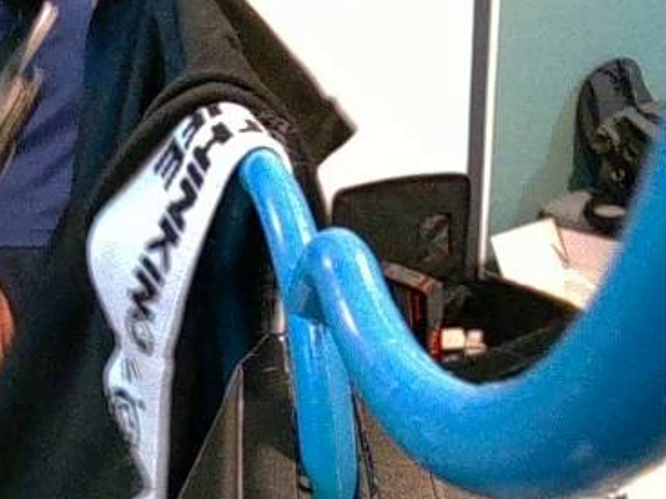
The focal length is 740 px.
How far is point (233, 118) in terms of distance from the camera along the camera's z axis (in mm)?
126

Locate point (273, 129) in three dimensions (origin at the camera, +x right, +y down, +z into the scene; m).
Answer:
(-0.011, -0.021, 0.130)

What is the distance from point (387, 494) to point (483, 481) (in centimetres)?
1.5

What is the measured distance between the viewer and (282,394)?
0.264ft

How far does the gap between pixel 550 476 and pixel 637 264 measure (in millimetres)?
17

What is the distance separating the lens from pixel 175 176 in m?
0.129

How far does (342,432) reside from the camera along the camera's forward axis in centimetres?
7.3

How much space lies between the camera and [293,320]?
80 mm

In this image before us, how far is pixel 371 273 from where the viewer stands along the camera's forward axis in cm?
6.8

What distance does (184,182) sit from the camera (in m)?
0.126

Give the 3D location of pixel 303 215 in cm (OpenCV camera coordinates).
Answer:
(-0.4, -0.4, 9.3)

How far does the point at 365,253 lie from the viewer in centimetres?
7.1

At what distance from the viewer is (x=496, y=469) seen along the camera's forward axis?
0.184 ft

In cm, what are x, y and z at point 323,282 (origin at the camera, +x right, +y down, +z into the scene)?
(-0.1, 0.3, 6.8)
